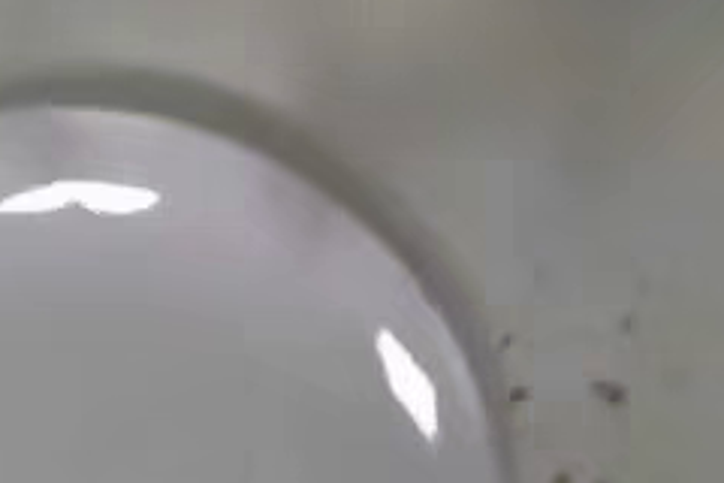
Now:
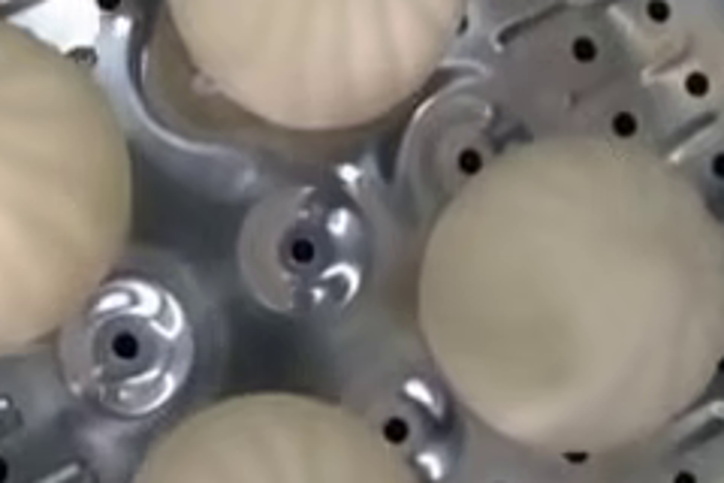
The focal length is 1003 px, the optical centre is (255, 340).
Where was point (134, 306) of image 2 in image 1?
out of view
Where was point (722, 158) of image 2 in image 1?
out of view
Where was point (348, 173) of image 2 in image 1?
out of view
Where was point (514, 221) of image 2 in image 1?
out of view
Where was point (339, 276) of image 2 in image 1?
out of view
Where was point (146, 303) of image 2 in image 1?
out of view
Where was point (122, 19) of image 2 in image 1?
out of view
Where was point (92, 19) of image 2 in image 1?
out of view
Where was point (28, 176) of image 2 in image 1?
out of view
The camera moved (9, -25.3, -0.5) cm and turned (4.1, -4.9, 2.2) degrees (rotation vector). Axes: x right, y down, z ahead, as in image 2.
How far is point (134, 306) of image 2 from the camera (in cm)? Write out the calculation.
Match in image 1: out of view, so can't triangulate
Depth ≈ 25.3 cm
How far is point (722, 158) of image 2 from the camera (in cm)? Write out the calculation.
Match in image 1: out of view, so can't triangulate
Depth ≈ 25.5 cm
